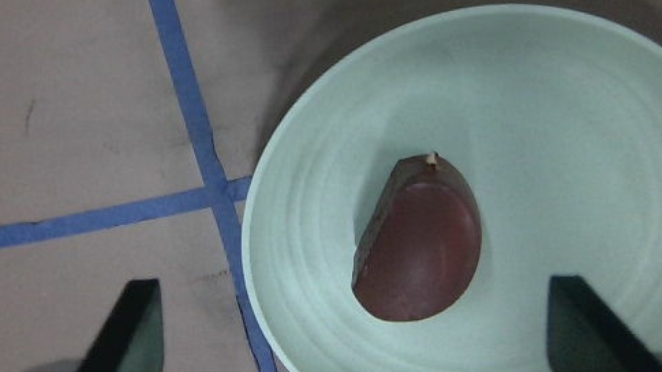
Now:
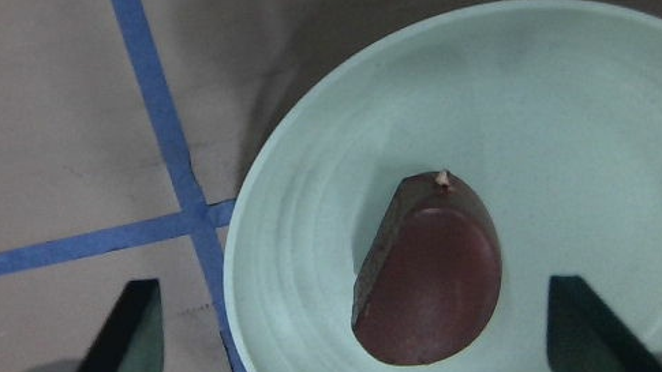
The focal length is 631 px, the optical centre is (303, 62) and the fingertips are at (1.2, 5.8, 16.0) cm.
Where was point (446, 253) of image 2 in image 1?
[433, 222]
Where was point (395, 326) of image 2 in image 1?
[388, 285]
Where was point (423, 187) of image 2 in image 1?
[415, 166]
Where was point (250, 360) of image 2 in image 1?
[264, 319]
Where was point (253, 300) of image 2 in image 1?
[266, 267]
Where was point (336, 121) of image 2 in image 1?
[340, 109]
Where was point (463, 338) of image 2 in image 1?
[447, 297]
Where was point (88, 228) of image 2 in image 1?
[122, 199]
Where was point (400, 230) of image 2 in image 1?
[394, 202]
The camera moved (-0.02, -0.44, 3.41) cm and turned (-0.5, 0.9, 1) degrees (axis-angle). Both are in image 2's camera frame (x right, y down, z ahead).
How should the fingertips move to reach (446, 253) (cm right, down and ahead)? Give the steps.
Match in image 1: (433, 222)
Lens distortion: small
Corrected for the turn = (433, 222) rotated by (0.5, -0.9, -1) degrees = (425, 213)
Parallax in y = 213 - 253 = -40 px
Pixels from centre = 213 - 62 = 151 px
Depth = (focal length · move down - pixels from centre · move ahead) / parallax = (631 · (-0.44) - 151 · 3.41) / (-40) = (-277.64 - 514.91) / (-40) = -792.55 / (-40) = 19.8 cm
Right of the camera = (x - centre x) · depth / focal length = (446 - 303) · 19.8 / 631 = 4.5 cm
Down from the camera = (y - centre y) · depth / focal length = (253 - 62) · 19.8 / 631 = 6.0 cm
Offset = (right, down, depth) - fingertips = (4.5, 6.0, 19.8) - (1.2, 5.8, 16.0) = (3.3, 0.2, 3.8) cm
Is that point where the fingertips would close? no
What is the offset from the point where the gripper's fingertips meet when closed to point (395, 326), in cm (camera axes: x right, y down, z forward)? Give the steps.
Match in image 1: (388, 285)
Lens distortion: small
Corrected for the turn = (388, 285) rotated by (0.5, -0.9, -1) degrees = (381, 277)
Parallax in y = 277 - 326 = -49 px
Pixels from centre = 277 - 62 = 215 px
Depth = (focal length · move down - pixels from centre · move ahead) / parallax = (631 · (-0.44) - 215 · 3.41) / (-49) = (-277.64 - 733.15) / (-49) = -1010.79 / (-49) = 20.6 cm
Right of the camera = (x - centre x) · depth / focal length = (395 - 303) · 20.6 / 631 = 3.0 cm
Down from the camera = (y - centre y) · depth / focal length = (326 - 62) · 20.6 / 631 = 8.6 cm
Offset = (right, down, depth) - fingertips = (3.0, 8.6, 20.6) - (1.2, 5.8, 16.0) = (1.8, 2.8, 4.6) cm
Is that point where the fingertips would close? no
